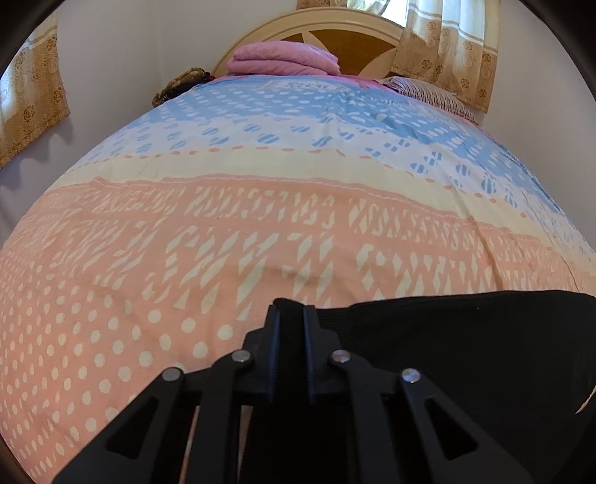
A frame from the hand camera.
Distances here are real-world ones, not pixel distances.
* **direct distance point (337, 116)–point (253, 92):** 0.34m
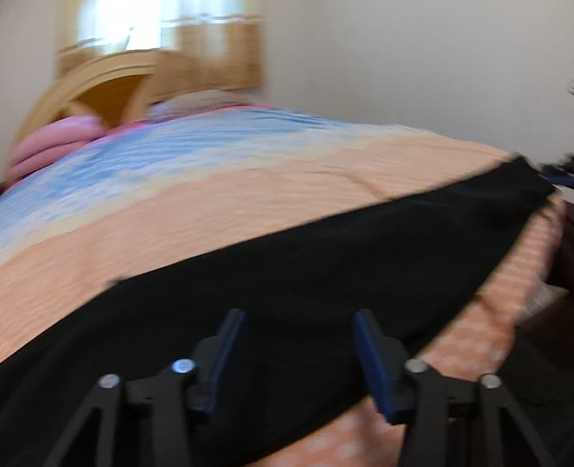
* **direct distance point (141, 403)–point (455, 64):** 1.65m
